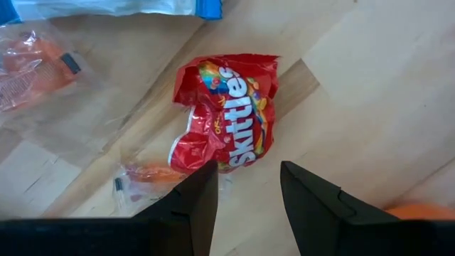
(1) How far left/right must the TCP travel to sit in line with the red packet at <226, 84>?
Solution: left 11 millimetres
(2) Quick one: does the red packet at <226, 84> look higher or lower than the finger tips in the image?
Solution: higher
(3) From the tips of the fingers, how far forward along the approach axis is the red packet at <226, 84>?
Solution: 5 millimetres
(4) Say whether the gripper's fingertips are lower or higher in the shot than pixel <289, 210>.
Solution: higher
